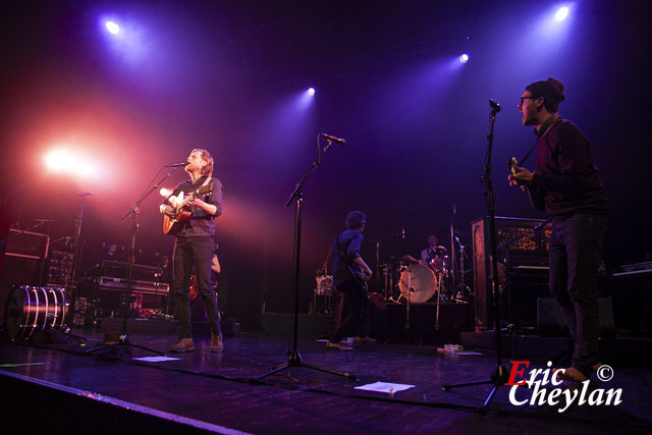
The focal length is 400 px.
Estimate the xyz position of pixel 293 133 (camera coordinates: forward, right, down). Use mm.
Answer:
(10719, -865, -2252)

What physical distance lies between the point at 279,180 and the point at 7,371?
8599 millimetres

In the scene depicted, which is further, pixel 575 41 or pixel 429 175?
pixel 429 175

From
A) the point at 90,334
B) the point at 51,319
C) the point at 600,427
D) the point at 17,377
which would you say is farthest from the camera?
the point at 90,334

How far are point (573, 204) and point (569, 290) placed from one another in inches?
23.2

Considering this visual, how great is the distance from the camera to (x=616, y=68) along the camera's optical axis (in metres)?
7.83

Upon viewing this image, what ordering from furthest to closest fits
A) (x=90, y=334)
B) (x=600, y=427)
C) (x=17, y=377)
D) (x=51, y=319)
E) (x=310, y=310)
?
1. (x=310, y=310)
2. (x=90, y=334)
3. (x=51, y=319)
4. (x=17, y=377)
5. (x=600, y=427)

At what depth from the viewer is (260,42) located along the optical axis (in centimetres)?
861

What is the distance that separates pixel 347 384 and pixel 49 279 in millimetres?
10933

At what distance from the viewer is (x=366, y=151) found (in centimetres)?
1089

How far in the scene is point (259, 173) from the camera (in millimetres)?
11133

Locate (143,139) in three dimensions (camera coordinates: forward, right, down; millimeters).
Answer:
(9820, -4517, -1938)

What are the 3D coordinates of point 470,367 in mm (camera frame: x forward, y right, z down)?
(4074, 1477, 1535)

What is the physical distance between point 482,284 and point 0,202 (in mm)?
10122

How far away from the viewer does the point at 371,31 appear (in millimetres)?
8250

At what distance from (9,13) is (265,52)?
455 cm

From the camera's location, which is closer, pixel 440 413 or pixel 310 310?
pixel 440 413

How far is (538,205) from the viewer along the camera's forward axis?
301 centimetres

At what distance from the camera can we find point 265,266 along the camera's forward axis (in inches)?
427

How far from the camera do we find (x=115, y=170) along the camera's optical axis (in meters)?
10.8

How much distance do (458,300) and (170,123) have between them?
7.97 m

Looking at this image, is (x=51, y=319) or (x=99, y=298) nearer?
(x=51, y=319)

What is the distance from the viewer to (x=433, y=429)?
1736 mm
